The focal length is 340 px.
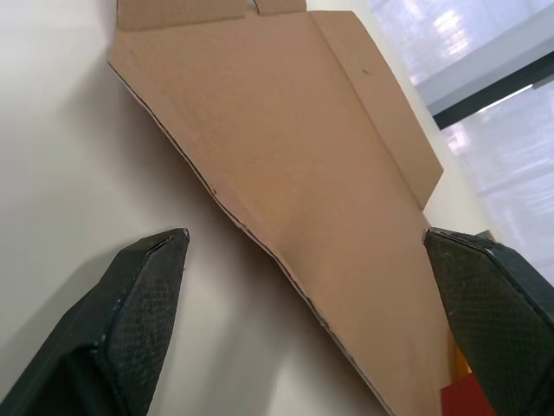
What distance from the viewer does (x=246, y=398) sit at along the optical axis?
10.4 cm

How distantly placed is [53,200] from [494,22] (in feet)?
2.63

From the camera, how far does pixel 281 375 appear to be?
0.382 ft

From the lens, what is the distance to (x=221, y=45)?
0.498 feet

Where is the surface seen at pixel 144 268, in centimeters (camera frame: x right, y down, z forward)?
(-2.7, 1.2, 7.0)

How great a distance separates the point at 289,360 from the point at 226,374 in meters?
0.03

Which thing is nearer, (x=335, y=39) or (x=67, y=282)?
(x=67, y=282)

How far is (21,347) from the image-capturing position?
74 millimetres

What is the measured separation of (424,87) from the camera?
0.74 m

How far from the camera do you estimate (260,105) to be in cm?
15.5

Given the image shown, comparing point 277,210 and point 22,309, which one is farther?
point 277,210

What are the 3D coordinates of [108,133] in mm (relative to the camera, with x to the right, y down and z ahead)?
(-51, -23, 104)

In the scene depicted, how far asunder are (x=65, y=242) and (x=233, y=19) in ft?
0.46

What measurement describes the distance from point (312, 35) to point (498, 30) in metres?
0.59

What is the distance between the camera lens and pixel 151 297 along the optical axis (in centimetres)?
7.2

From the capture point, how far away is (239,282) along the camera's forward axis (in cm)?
11.8

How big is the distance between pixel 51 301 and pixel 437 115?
78.4 cm

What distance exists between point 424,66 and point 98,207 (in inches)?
30.36

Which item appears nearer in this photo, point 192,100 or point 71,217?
point 71,217

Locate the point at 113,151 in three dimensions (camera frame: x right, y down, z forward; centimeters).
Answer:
(-4.9, -1.8, 10.4)

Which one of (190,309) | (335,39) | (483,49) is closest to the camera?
(190,309)

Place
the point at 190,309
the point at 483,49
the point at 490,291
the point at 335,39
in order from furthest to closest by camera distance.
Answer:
the point at 483,49, the point at 335,39, the point at 190,309, the point at 490,291

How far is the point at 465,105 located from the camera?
2.293 feet
